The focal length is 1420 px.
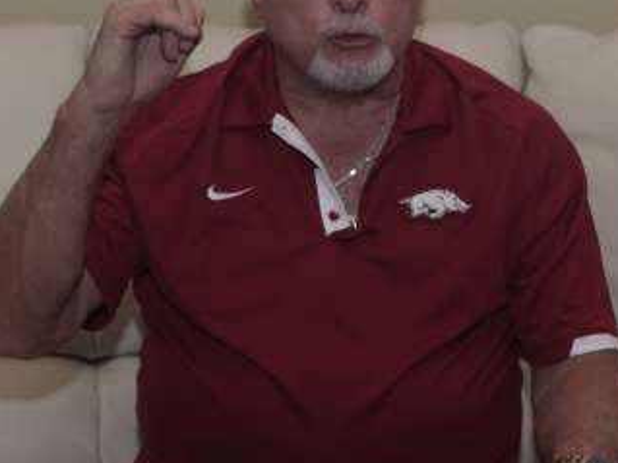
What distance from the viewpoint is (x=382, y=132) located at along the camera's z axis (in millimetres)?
1827

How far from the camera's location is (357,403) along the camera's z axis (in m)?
1.65

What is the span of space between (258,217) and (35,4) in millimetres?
1013

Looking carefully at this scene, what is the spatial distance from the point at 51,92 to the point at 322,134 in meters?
0.52

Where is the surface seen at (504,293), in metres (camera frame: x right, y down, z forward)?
(0.24, 0.08, 1.76)

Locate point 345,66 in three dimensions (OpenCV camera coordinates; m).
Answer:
(0.05, -0.20, 1.73)

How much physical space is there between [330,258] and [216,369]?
191 mm

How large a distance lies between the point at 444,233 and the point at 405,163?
105mm

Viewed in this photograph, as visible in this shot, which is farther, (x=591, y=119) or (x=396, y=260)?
(x=591, y=119)

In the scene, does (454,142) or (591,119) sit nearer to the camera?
(454,142)

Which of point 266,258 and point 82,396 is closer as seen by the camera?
point 266,258

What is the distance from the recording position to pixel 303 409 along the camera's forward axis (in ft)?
5.44

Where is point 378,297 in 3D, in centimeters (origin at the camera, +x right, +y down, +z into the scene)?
(8, 8, 170)

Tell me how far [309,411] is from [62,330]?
1.10 ft

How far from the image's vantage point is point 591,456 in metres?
1.57

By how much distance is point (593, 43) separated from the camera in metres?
2.21

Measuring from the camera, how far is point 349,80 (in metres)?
1.74

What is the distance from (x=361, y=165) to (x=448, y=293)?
8.4 inches

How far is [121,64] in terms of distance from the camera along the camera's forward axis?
157 cm

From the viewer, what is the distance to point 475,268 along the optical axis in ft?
5.67

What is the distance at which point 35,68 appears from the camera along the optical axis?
7.05 ft
